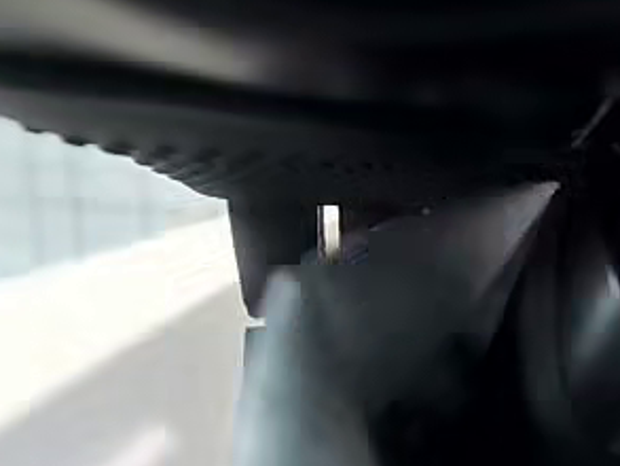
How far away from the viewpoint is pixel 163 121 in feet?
0.254

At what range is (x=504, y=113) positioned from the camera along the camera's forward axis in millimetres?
70

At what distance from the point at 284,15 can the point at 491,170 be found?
0.030 meters

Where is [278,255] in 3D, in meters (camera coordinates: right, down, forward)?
(-0.005, 0.004, 0.120)

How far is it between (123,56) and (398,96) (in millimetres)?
27

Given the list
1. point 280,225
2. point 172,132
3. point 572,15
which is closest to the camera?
point 572,15

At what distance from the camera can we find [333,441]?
0.085 metres

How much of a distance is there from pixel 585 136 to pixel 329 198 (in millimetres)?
38

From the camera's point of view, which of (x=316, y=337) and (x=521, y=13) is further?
(x=316, y=337)

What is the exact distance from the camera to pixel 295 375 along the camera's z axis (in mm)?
90

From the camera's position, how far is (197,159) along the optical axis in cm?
8.5

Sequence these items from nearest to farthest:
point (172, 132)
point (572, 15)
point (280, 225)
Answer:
point (572, 15) → point (172, 132) → point (280, 225)

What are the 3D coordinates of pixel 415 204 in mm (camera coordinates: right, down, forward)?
(15, -4, 95)

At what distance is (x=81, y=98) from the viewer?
0.076 meters

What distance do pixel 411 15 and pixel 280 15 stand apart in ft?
0.040

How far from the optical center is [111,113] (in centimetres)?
7.8

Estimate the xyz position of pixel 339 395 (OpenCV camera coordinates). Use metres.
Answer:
(0.004, 0.023, 0.091)

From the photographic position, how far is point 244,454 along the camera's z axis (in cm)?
8.3

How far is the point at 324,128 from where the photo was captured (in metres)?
0.073

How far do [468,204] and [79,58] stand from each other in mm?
56

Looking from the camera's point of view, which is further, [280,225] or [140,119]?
[280,225]
